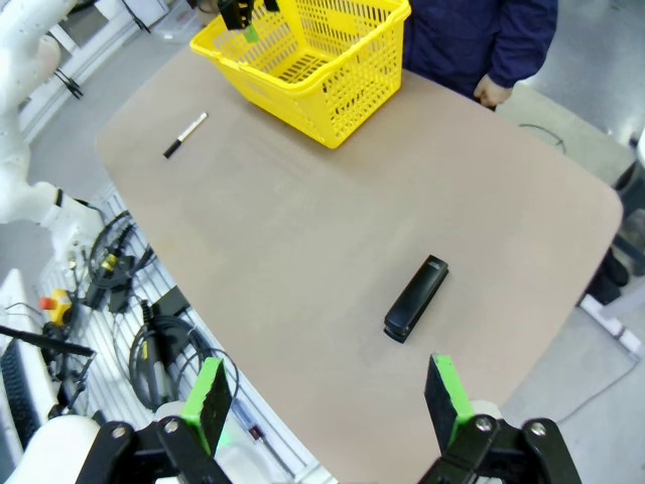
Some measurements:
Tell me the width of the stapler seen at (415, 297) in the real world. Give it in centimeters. 3.3
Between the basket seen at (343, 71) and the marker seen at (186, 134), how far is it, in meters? 0.500
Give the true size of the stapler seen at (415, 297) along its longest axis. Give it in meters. 0.117
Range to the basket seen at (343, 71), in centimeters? 48.1
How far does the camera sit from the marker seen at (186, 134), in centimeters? 83.2
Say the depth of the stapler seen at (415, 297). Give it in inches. 17.3
